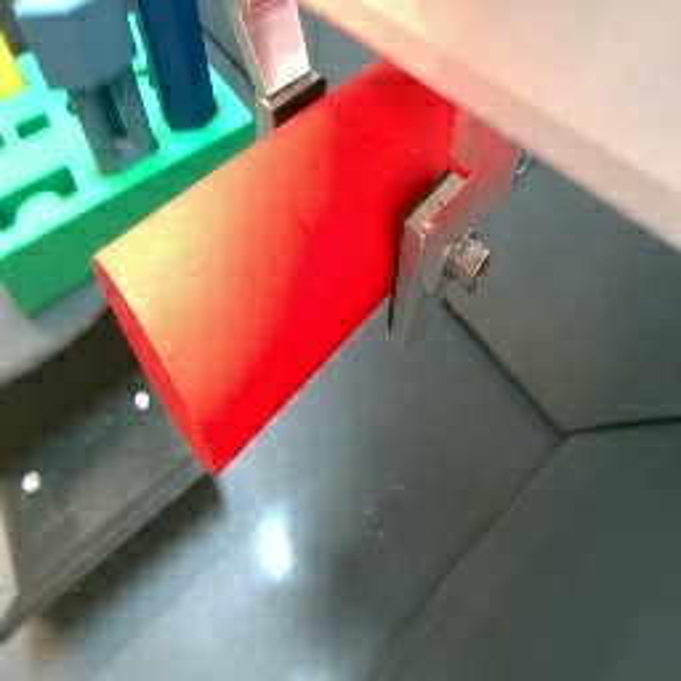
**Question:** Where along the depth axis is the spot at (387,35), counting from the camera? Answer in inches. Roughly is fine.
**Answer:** 3 in

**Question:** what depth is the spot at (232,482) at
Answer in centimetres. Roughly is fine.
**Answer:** 28 cm

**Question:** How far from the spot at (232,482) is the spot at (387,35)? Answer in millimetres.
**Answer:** 243 mm

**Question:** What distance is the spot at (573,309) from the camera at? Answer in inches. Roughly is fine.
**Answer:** 11 in

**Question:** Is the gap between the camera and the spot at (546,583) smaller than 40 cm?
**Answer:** yes

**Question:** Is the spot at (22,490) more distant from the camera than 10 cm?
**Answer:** yes

